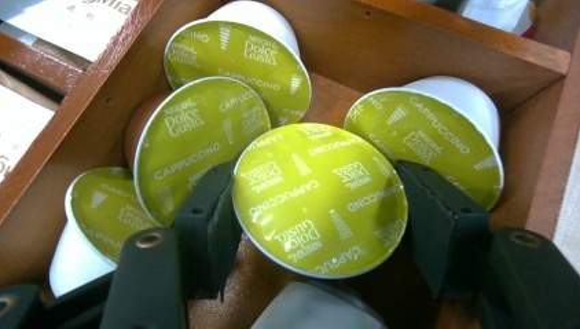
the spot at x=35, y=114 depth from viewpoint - 10.1 cm
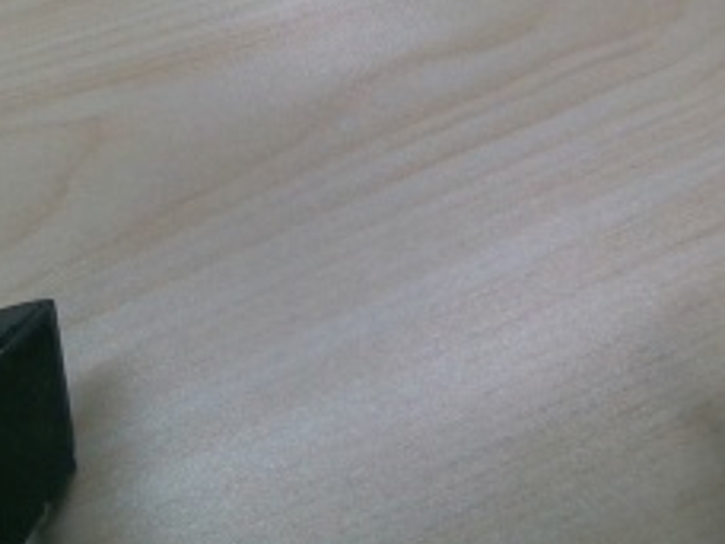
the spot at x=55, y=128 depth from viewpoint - 12.4 cm
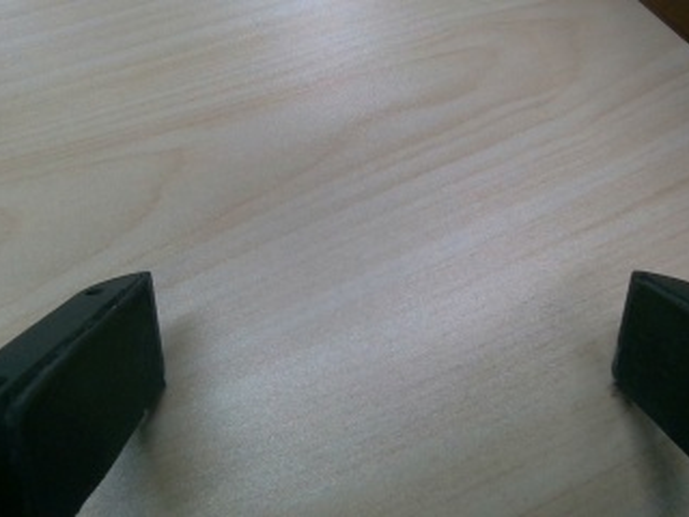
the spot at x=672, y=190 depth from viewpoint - 12.1 cm
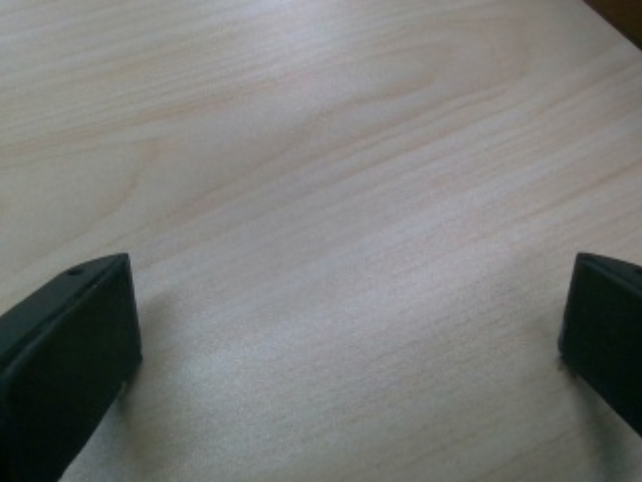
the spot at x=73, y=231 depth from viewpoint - 11.2 cm
